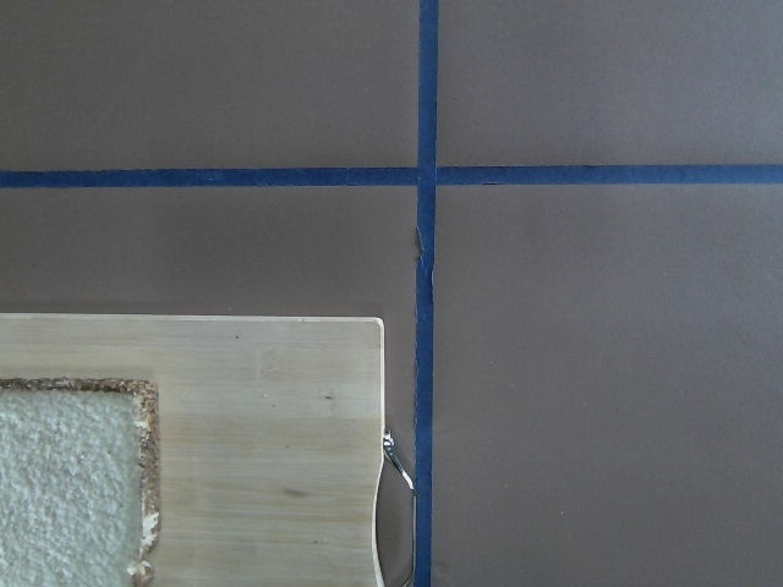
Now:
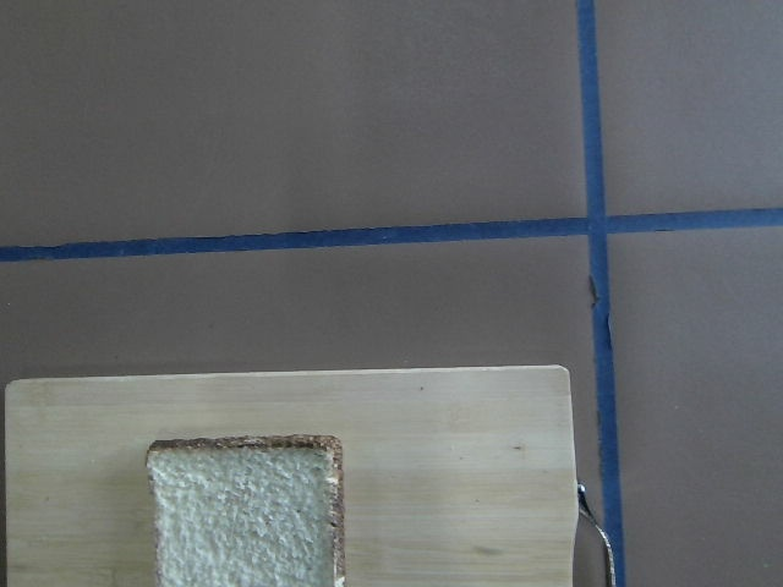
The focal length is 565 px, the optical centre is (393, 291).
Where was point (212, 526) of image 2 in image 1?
[26, 463]
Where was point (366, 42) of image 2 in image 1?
out of view
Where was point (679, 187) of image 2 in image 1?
[511, 140]
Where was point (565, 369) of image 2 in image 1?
[380, 322]
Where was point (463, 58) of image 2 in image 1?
out of view
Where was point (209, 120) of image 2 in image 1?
[25, 41]
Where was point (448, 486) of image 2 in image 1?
[260, 431]
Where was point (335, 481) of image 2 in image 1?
[145, 424]
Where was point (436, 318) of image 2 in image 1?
[259, 265]
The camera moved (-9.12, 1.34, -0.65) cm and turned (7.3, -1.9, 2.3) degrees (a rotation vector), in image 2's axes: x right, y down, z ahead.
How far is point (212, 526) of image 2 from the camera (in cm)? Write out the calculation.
Same point in image 1: (26, 463)
Lens distortion: small
Without the rotation = (26, 463) rotated by (-7.3, 1.9, -2.3) degrees = (43, 556)
Disparity in x = 43 − 212 = -169 px
Pixels from centre = 43 − 393 = -350 px
Depth = (focal length × move right − pixels from centre × move ahead) ÷ disparity = (565 × (-9.12) − (-350) × (-0.65)) ÷ (-169) = (-5152.8 − 227.5) ÷ (-169) = -5380.3 ÷ (-169) = 31.8 cm
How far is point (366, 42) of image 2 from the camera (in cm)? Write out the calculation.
Same point in image 1: out of view, so can't triangulate
Depth by eye ≈ 34.6 cm
